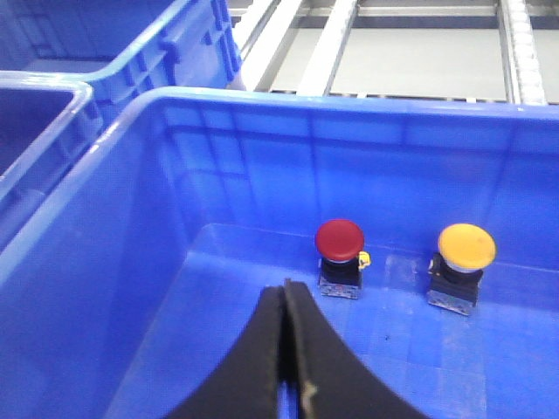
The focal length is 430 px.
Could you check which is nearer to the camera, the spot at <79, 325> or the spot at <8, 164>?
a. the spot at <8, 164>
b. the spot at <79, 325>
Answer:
b
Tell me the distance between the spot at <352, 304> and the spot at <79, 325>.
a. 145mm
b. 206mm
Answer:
b
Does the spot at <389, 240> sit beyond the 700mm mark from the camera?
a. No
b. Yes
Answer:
a
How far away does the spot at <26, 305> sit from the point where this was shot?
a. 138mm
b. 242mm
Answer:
b
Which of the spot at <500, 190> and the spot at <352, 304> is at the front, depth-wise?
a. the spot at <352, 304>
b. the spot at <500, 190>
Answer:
b
